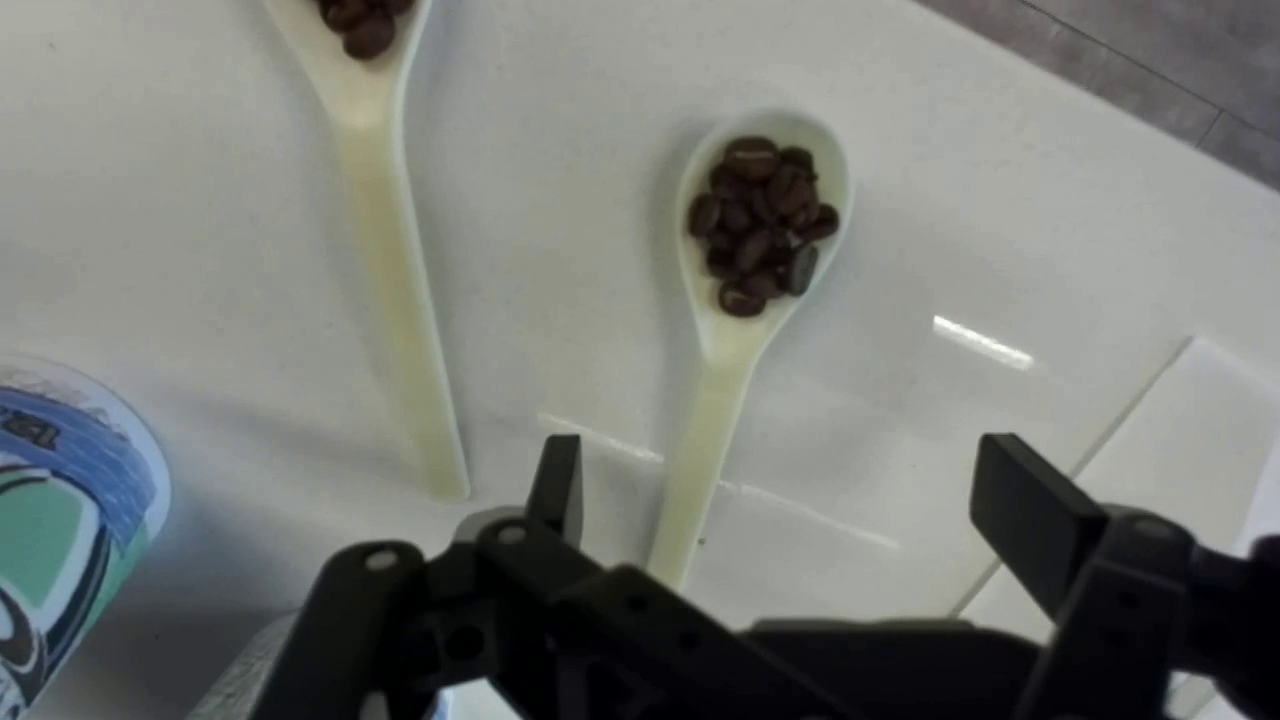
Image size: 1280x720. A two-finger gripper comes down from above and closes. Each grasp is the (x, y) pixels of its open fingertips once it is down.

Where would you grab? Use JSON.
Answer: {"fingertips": [[734, 388], [780, 41]]}

